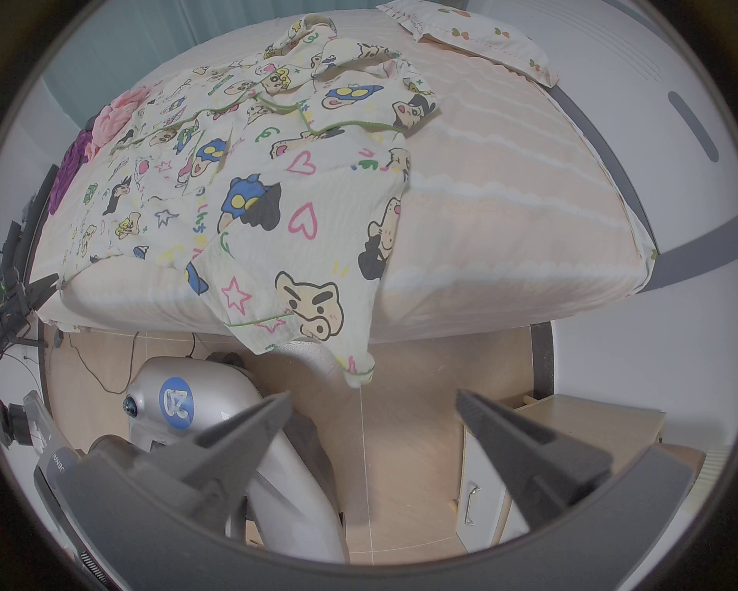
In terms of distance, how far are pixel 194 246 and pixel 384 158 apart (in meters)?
0.152

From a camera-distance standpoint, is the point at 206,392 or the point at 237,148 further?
the point at 206,392

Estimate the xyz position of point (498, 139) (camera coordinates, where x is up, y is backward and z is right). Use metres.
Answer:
(0.177, -0.163, 0.148)

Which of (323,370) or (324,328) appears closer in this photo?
(324,328)

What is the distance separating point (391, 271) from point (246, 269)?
0.098m

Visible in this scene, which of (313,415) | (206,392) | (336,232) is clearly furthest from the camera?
(313,415)

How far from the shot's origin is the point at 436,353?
52.6 centimetres

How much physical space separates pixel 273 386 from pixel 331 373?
0.172 m

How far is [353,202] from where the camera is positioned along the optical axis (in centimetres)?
11.4

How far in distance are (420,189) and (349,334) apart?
0.388ft

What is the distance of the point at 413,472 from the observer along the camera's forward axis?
0.461 m

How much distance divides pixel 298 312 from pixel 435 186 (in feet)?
0.451

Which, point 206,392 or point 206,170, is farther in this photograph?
point 206,392

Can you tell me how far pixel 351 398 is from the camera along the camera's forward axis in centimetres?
49.6

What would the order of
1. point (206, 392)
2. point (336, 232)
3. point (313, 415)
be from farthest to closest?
point (313, 415) > point (206, 392) > point (336, 232)

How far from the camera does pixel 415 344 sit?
52.9 centimetres

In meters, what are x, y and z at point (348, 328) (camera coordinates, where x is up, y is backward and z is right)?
(-0.020, -0.121, -0.012)

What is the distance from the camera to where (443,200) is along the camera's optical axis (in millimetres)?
139

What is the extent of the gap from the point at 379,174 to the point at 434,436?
2.084 feet

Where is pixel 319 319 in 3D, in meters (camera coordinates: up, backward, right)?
(-0.015, -0.121, -0.030)

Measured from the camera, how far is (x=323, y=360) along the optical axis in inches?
20.06

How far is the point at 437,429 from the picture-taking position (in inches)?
19.16

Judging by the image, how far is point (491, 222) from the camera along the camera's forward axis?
14.3 centimetres
